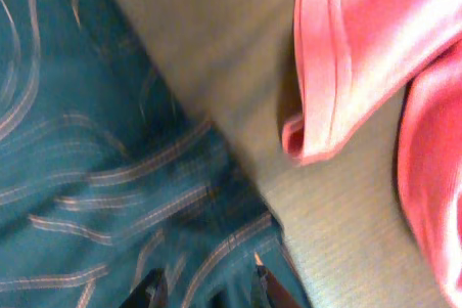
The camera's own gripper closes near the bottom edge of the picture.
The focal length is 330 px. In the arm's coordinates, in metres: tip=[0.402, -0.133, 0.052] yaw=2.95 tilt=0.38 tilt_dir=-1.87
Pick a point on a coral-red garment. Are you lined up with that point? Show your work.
Coral-red garment: pixel (446, 37)
Where the gripper would land: (202, 240)
Offset right in the image ≈ 0.099 m
Offset up in the image ≈ 0.088 m
Image right, in the arm's axes = (cos(yaw), sin(yaw)) = (cos(2.95), sin(2.95)) = (-0.982, 0.190)
Image up, in the arm's axes = (-sin(yaw), cos(yaw)) = (-0.190, -0.982)
Move = offset right × image right + offset up × image up = 0.099 × (-0.982, 0.190) + 0.088 × (-0.190, -0.982) = (-0.114, -0.068) m
Goal = tip + move = (0.402, -0.133) + (-0.114, -0.068) = (0.288, -0.201) m
Distance to move = √((-0.114)² + (-0.068)²) = 0.133 m
Lined up (within 0.02 m)? 0.133 ≥ 0.02, so no
